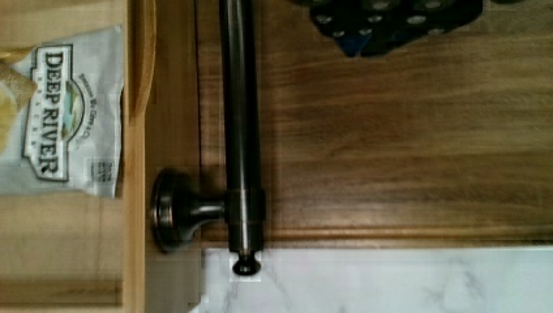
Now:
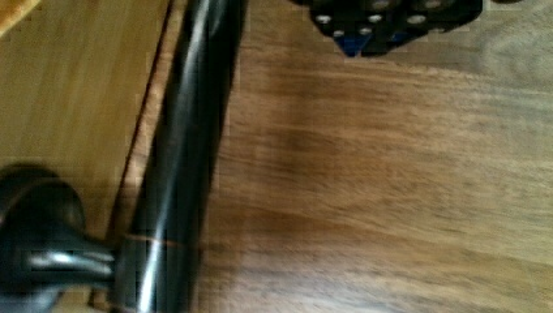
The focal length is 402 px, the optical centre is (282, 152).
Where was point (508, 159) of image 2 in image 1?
[433, 95]
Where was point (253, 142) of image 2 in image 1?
[272, 121]
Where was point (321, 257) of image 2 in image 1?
[329, 181]
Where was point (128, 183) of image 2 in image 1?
[203, 164]
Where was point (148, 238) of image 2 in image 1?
[239, 189]
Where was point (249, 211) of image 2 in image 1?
[280, 164]
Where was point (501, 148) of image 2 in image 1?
[428, 89]
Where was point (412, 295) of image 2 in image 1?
[386, 190]
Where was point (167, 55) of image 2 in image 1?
[204, 77]
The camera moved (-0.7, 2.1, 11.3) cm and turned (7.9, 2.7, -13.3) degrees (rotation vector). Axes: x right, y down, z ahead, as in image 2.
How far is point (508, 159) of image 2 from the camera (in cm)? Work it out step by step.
In image 1: (433, 95)
Lens distortion: small
Corrected for the turn = (433, 95) rotated by (-7.9, -2.7, 13.3) degrees = (414, 184)
Disparity in x = 414 - 508 = -94 px
Pixels from centre = 414 - 282 = 132 px
Depth = (focal length × move right - pixels from centre × move ahead) / disparity = (402 × (-0.7) - 132 × 11.3) / (-94) = (-281.4 - 1491.6) / (-94) = -1773 / (-94) = 18.9 cm
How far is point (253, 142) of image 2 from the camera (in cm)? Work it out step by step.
In image 1: (272, 121)
Lens distortion: small
Corrected for the turn = (272, 121) rotated by (-7.9, -2.7, 13.3) degrees = (254, 172)
Disparity in y = 172 - 142 = 30 px
Pixels from centre = 172 - 152 = 20 px
Depth = (focal length × move down - pixels from centre × move ahead) / disparity = (402 × 2.1 - 20 × 11.3) / 30 = (844.2 - 226) / 30 = 618.2 / 30 = 20.6 cm
